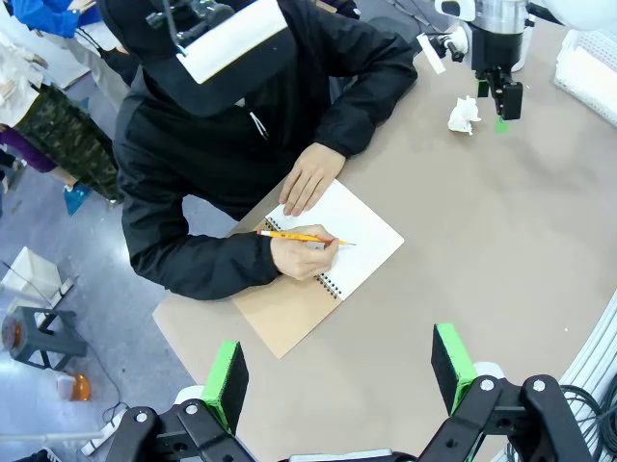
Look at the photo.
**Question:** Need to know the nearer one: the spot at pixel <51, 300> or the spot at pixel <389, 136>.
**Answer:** The spot at pixel <389, 136>

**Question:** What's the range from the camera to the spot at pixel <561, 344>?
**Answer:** 0.420 m

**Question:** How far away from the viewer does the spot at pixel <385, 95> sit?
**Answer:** 0.596 m

